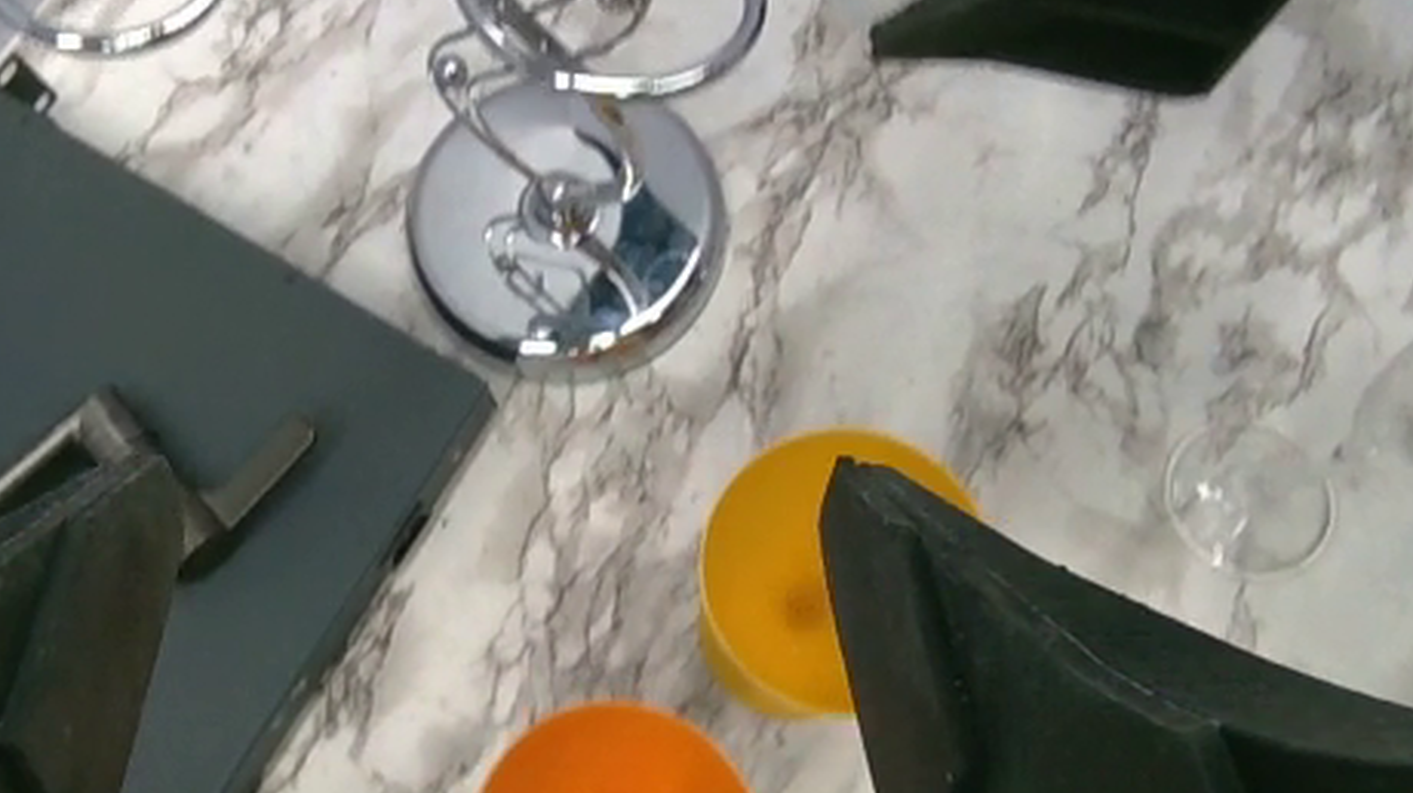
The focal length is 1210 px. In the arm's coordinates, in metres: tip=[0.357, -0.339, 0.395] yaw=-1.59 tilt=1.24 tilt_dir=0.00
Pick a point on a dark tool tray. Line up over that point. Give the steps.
Dark tool tray: at (26, 275)
Where the gripper would land: (599, 707)
Gap right in the image ≈ -0.249 m
Gap up in the image ≈ 0.181 m
Image right, in the arm's axes = (cos(yaw), sin(yaw)) = (cos(-1.59), sin(-1.59)) = (-0.019, -1.000)
Image up, in the arm's axes = (-sin(yaw), cos(yaw)) = (1.000, -0.019)
Move = gap right · image right + gap up · image up = -0.249 · (-0.019, -1.000) + 0.181 · (1.000, -0.019) = (0.186, 0.246) m
Target = tip + move = (0.357, -0.339) + (0.186, 0.246) = (0.543, -0.093) m
Distance to move = √(0.186² + 0.246²) = 0.308 m
Lined up before the move (within 0.02 m)? 0.308 ≥ 0.02, so no
